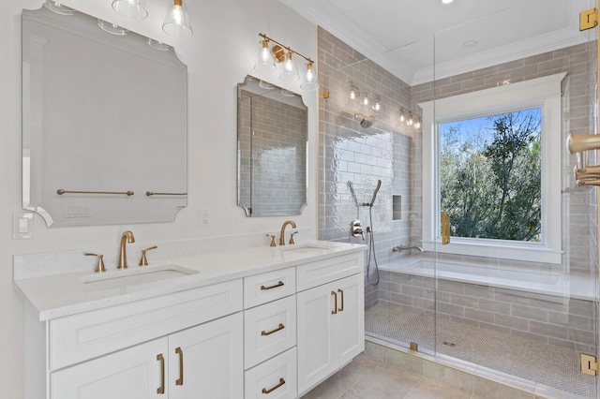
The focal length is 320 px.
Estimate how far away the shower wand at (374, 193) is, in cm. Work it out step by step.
Opposite edges: (381, 180), (364, 206)
Physical size ≈ 31.9 cm
Apparent size = √((381 − 364)² + (206 − 180)²) = 31 px
Depth = focal length × physical size / apparent size = 320 × 31.9 / 31 = 329.3 cm
